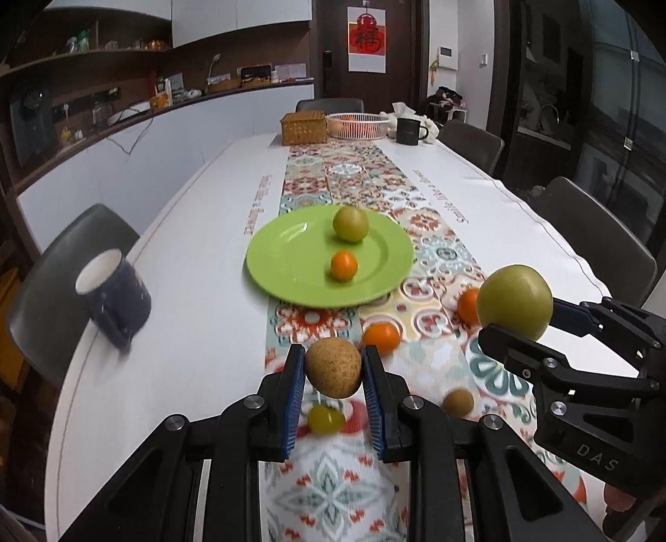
How far are pixel (298,442) and the brown fruit located at (333,368) from each other (inches)?
5.2

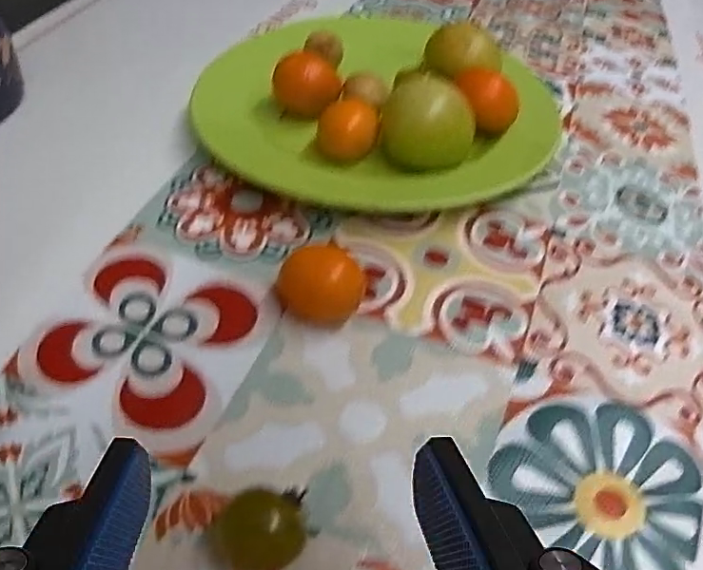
How far are the green plate located at (236,133) and the loose orange located at (322,285) from each other (inches)?
5.0

